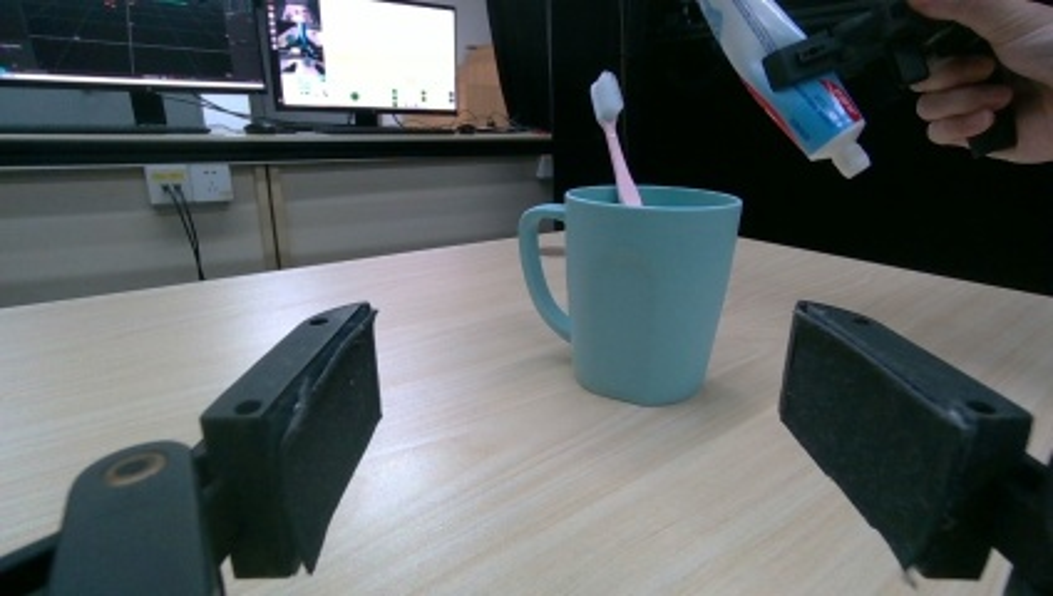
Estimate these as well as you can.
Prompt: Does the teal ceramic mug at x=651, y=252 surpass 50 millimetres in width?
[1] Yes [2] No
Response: [1]

